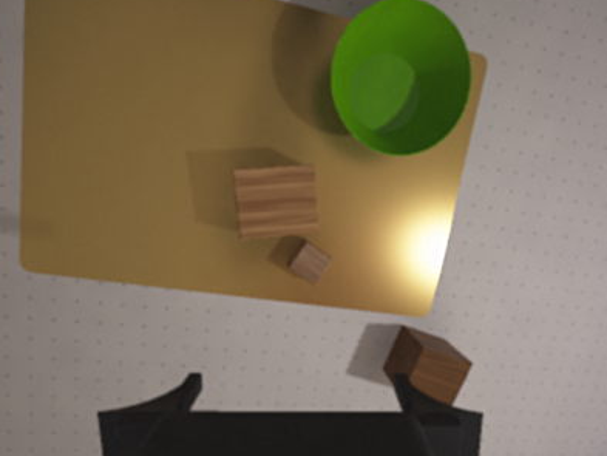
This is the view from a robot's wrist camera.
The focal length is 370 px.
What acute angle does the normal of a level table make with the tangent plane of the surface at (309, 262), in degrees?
90°
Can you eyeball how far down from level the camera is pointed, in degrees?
81°
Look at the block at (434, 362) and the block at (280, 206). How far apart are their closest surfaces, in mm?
138 mm
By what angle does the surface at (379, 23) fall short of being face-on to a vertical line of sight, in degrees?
63°
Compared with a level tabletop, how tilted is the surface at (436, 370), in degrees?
0°
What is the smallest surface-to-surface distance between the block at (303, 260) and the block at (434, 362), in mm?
106 mm
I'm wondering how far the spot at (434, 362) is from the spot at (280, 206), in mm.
195 mm
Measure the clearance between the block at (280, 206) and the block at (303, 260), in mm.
10 mm
